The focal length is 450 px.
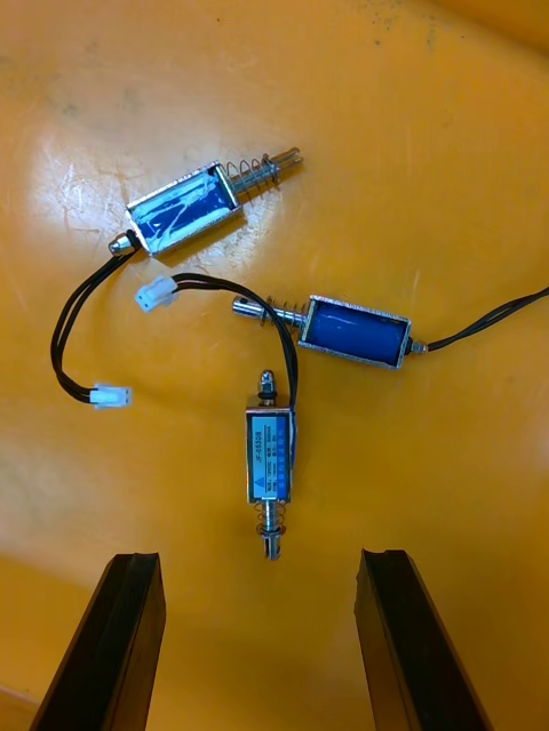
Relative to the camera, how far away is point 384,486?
15.1 cm

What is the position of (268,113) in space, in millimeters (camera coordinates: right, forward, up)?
(1, 136, 73)

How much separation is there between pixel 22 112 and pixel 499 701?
25.7 centimetres

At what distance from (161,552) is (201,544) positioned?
14 millimetres

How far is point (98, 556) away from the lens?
0.16m

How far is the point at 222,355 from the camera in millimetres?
146

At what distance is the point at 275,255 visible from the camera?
14.2cm

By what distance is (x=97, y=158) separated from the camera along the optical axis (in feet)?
0.45

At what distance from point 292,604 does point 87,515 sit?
0.08 meters

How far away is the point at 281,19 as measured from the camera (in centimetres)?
13.2

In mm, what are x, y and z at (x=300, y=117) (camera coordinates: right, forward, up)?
(11, 136, 72)

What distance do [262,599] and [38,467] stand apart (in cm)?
9.0

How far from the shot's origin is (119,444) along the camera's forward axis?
0.15 meters

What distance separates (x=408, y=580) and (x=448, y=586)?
82 mm

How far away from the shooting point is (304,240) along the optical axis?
14.1 cm

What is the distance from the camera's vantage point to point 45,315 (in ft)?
0.48

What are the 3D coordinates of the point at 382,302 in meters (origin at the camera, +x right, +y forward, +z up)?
(0.038, 0.143, 0.017)

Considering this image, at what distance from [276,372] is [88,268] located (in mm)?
69
